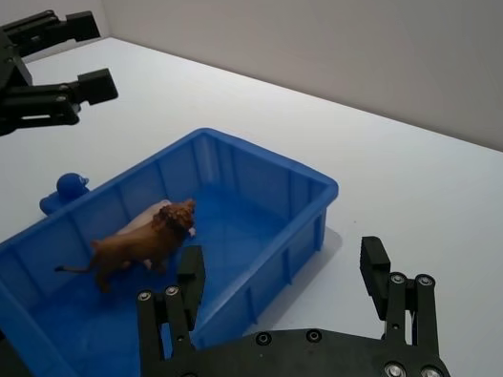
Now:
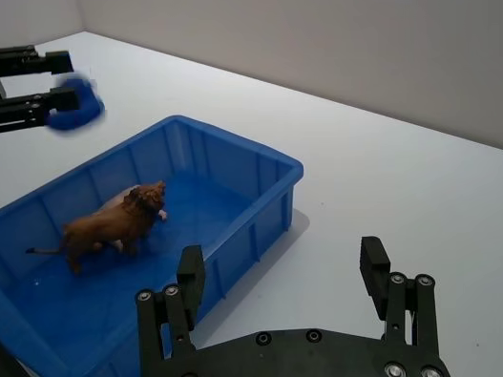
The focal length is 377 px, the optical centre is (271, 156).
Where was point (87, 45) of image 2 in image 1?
[112, 52]
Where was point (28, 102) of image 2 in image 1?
moved
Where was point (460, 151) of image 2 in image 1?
[500, 166]
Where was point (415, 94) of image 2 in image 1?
[451, 105]
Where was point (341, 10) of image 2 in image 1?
[373, 17]
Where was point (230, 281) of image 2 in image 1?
[262, 305]
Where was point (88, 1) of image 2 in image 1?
[114, 8]
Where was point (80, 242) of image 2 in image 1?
[109, 262]
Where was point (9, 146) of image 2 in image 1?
[37, 156]
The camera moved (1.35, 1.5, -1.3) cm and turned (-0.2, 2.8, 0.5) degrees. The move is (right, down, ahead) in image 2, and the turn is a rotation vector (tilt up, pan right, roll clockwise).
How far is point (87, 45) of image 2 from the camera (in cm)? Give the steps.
In image 1: (112, 52)
Lens distortion: small
Without the rotation = (112, 52) rotated by (0.2, -2.8, -0.5) degrees = (89, 50)
Disparity in y = 50 - 45 = 5 px, too small to triangulate
Depth ≈ 83.6 cm
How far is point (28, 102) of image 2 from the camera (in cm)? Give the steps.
In image 1: it moved, so can't triangulate
Depth ≈ 27.4 cm
